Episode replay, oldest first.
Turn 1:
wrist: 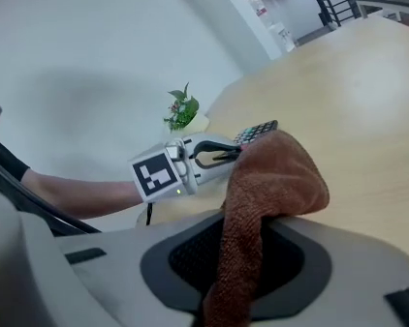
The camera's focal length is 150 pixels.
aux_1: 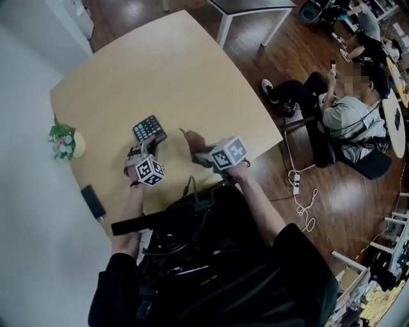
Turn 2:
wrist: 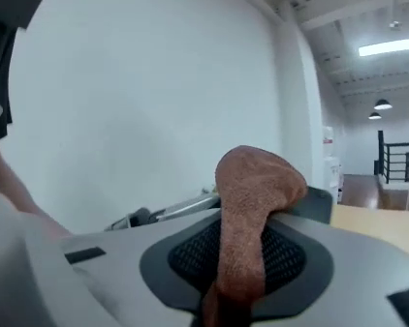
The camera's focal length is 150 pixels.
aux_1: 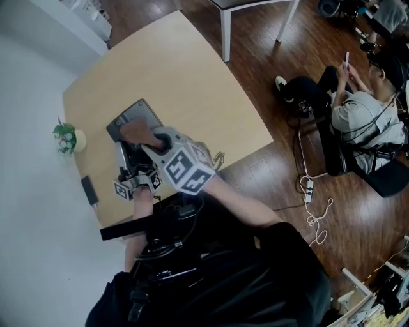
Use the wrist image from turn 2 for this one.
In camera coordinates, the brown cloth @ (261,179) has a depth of 95 mm.
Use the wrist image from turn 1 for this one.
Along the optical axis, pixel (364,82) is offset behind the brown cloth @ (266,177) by 54 mm.
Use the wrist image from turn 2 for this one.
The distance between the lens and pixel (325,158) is 1528 mm.
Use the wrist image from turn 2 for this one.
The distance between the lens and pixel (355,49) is 1279 mm.
